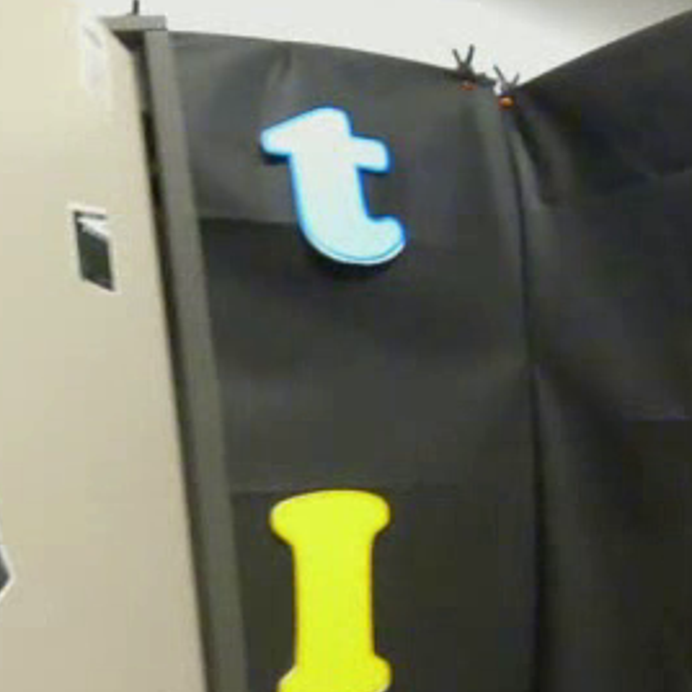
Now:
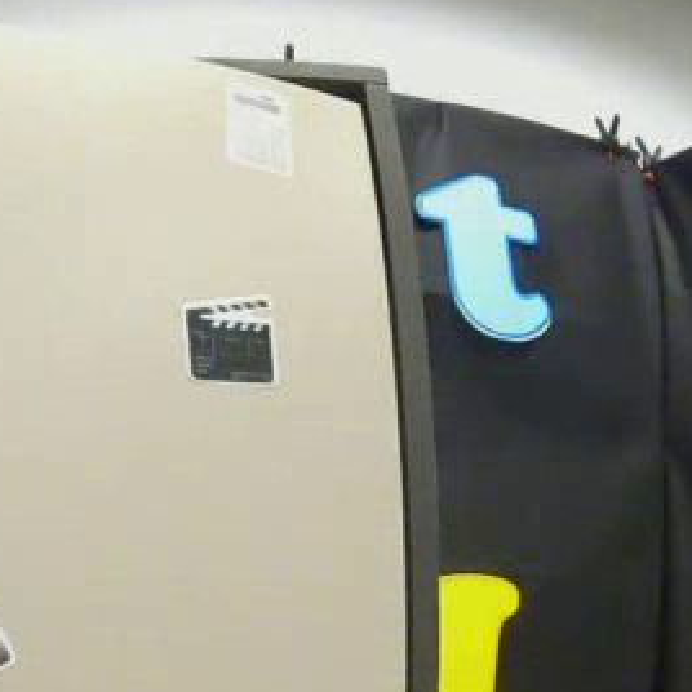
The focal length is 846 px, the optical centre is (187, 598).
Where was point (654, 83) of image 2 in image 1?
[515, 14]
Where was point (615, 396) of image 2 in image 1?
[475, 311]
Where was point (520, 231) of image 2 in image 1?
[370, 159]
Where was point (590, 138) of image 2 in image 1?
[444, 68]
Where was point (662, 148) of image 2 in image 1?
[519, 74]
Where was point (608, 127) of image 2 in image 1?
[463, 57]
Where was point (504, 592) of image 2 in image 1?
[373, 507]
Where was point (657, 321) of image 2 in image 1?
[516, 238]
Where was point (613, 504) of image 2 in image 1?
[477, 419]
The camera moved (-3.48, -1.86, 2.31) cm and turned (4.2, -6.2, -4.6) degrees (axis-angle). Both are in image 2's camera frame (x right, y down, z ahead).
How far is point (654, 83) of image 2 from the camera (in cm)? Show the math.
Match in image 1: (515, 14)
Lens distortion: too large to triangulate
Estimated depth ≈ 87.2 cm
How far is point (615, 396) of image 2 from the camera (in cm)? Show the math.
Match in image 1: (475, 311)
Lens distortion: too large to triangulate
Estimated depth ≈ 90.3 cm
